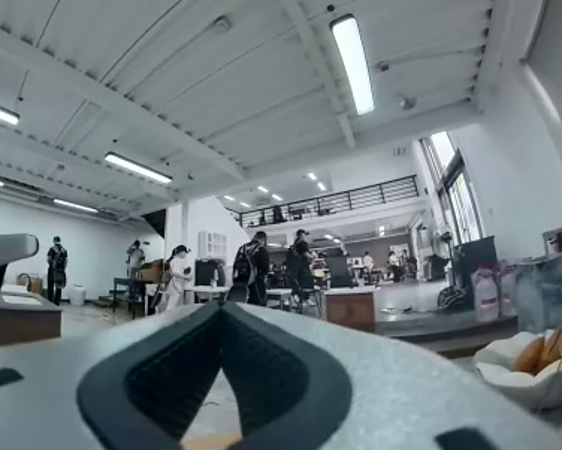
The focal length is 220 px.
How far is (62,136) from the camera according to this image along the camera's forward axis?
206.7cm

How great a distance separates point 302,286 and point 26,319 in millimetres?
3852

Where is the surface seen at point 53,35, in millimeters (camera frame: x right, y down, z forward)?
(-1809, -1574, 814)

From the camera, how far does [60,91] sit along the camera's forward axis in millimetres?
1386

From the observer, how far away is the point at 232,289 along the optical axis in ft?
9.463

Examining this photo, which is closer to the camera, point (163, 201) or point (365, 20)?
point (365, 20)

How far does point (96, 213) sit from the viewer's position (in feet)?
15.403

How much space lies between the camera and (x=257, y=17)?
4.318 ft

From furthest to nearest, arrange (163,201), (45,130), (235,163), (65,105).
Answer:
1. (163,201)
2. (235,163)
3. (45,130)
4. (65,105)

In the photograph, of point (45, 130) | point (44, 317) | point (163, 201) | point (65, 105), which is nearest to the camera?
point (44, 317)

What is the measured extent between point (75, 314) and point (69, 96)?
4.433 m

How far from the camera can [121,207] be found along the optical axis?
16.049 feet

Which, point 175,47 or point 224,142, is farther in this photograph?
point 224,142

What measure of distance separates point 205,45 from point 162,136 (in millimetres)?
1304

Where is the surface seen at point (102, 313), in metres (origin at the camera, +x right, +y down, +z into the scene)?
(-3.919, 2.221, 4.002)

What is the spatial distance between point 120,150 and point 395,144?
4.205 metres

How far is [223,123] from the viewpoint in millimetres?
2605

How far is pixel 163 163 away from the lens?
3.403 m

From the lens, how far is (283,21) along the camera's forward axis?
4.586 feet

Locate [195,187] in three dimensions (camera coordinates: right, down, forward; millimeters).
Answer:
(-1788, -772, 4409)

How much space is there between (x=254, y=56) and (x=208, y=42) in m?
0.446

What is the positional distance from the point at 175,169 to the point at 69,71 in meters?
2.532

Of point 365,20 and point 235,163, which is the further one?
point 235,163
